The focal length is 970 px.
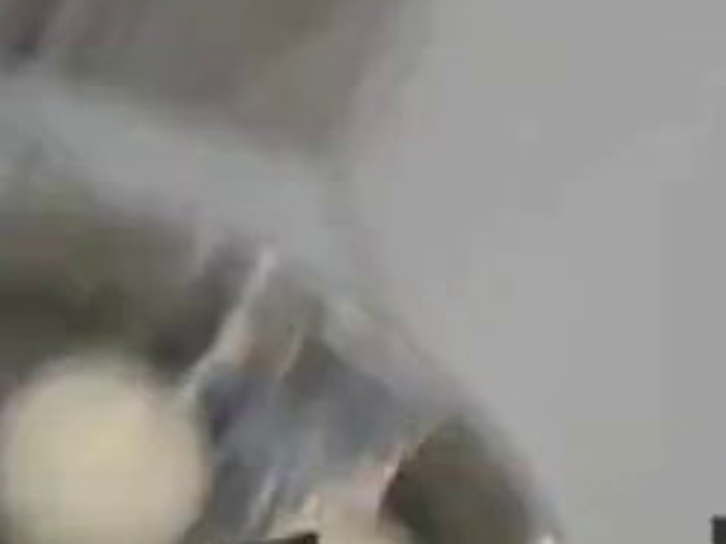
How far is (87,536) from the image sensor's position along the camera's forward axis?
319 mm

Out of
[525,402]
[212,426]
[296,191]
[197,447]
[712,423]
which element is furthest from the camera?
[296,191]

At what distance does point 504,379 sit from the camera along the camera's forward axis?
0.653 meters

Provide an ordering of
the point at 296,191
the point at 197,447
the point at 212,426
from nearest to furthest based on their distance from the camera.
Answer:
1. the point at 197,447
2. the point at 212,426
3. the point at 296,191

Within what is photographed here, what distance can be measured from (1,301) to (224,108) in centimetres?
60.0

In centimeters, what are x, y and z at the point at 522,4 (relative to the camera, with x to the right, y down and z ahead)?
(11.5, -19.0, 69.2)

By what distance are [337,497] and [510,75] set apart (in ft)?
1.313

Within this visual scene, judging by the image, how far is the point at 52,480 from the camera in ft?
1.045

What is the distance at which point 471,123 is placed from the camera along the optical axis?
2.380 feet

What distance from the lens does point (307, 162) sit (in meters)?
0.898

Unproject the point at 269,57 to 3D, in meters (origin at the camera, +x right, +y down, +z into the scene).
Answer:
(-0.082, -0.194, 0.908)

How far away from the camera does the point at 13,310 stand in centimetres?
36.1

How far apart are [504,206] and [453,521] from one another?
0.343 meters

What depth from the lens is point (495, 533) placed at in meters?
0.363

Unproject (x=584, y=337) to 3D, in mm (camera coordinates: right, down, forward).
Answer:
(139, 41, 595)

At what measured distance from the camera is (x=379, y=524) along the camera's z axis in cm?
35.7

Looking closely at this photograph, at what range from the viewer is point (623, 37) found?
0.603m

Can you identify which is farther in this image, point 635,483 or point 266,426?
point 635,483

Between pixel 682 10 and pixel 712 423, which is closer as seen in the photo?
pixel 712 423

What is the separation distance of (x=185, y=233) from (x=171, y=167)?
0.439 m

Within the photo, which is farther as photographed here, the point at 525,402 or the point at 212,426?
the point at 525,402

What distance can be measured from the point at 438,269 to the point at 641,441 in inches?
9.48

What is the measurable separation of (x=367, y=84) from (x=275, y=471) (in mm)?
529
